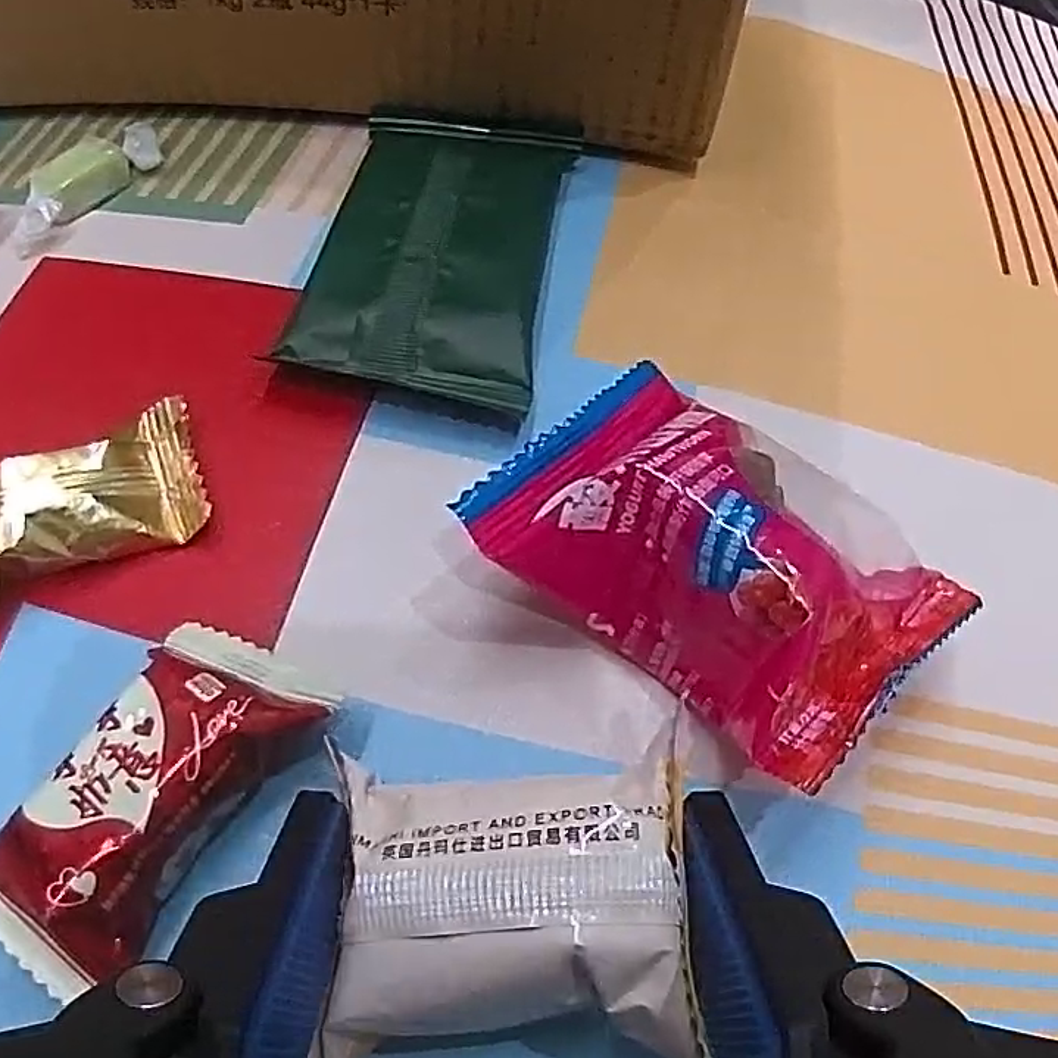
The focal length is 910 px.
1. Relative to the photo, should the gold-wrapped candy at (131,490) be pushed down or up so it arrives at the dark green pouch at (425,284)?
up
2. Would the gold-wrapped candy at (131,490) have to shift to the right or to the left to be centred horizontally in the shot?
right
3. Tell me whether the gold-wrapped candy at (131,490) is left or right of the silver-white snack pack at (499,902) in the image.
left
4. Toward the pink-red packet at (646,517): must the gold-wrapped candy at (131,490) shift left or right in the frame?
right
